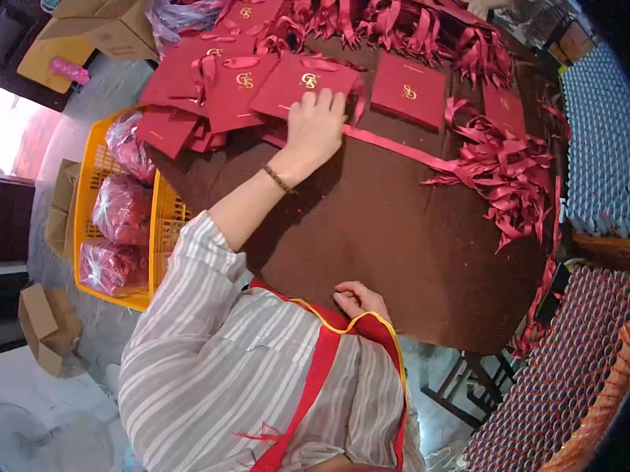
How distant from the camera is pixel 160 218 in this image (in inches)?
23.16

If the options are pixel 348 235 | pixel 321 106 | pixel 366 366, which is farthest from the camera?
pixel 348 235

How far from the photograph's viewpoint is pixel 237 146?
411 mm

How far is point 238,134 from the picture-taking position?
1.322 ft

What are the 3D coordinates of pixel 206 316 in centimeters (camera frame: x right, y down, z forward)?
(-11.3, 8.6, 22.7)

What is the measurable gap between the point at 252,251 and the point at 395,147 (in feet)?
1.076

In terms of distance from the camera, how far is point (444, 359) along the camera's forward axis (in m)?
0.930

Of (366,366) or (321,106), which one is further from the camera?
(321,106)

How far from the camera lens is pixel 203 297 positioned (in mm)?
235

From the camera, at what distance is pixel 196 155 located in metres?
0.408

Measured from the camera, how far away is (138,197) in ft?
1.979

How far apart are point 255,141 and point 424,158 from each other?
12.46 inches

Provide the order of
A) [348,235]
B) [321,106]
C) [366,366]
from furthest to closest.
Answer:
1. [348,235]
2. [321,106]
3. [366,366]

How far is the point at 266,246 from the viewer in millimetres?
431

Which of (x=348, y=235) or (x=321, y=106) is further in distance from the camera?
(x=348, y=235)

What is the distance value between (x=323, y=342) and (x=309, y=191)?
266 millimetres

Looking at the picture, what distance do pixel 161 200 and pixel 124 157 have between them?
184 millimetres

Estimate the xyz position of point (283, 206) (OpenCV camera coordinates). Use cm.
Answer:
(-5.5, -5.2, 41.9)

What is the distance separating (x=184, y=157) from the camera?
1.352ft

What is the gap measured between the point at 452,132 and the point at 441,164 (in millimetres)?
84

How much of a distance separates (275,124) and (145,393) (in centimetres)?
43.6

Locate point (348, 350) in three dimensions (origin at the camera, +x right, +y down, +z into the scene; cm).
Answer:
(3.8, 12.2, 23.9)
